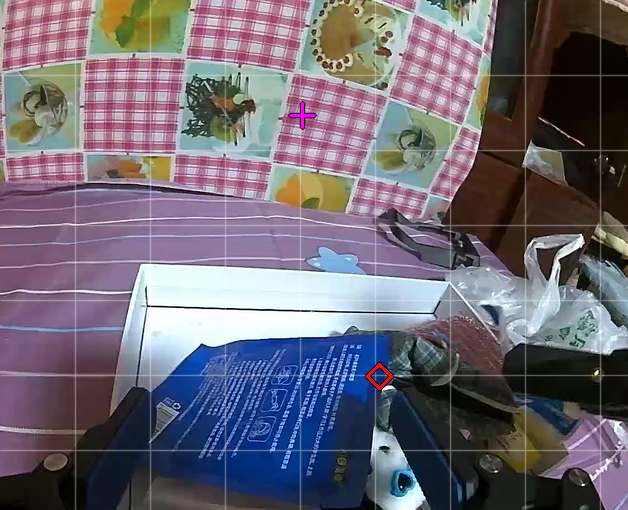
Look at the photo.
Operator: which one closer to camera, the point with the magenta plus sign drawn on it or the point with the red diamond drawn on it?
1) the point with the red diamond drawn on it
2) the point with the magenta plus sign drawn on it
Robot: 1
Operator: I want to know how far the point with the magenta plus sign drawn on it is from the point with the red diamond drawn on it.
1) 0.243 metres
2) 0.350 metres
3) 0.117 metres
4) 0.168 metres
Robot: 2
